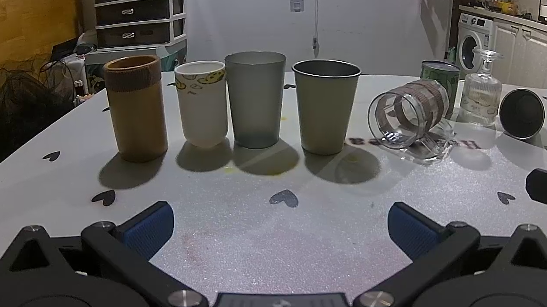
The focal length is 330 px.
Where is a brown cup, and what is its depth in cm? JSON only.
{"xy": [132, 79], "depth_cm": 32.3}
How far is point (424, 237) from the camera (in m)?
0.10
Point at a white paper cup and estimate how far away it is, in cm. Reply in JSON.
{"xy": [200, 81], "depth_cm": 35.1}
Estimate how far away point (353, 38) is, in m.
1.24
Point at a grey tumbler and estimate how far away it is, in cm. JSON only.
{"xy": [255, 73], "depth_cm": 35.7}
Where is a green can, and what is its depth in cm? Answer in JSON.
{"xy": [447, 73], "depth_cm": 47.2}
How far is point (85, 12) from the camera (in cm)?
122.7
